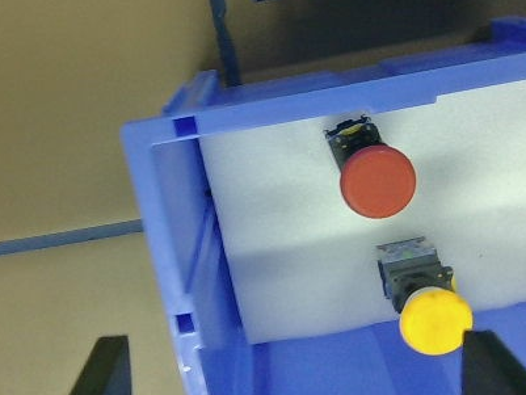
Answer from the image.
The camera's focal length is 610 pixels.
Q1. Seen from my wrist camera, is the red button at x=378, y=177 above or below my line, and how far, in inches?
A1. 0.7 inches up

Q2. Sideways distance, fingertips to the yellow button at x=436, y=316, in inches?
A2. 3.5 inches to the right

Q3. Which way should the end effector shift to line up with the red button at x=378, y=177, left or right?
A3. right

Q4. How far must you still advance to be level with the yellow button at x=436, y=316, in inches?
A4. about 6.3 inches

